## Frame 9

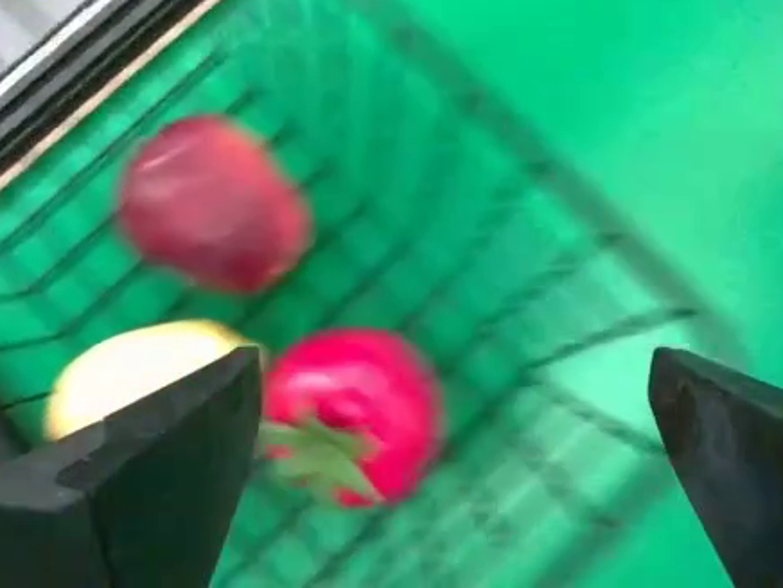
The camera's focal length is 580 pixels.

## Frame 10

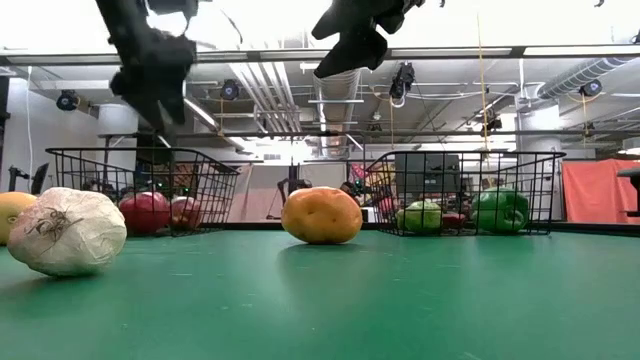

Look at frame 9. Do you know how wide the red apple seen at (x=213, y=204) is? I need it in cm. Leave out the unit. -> 7.3
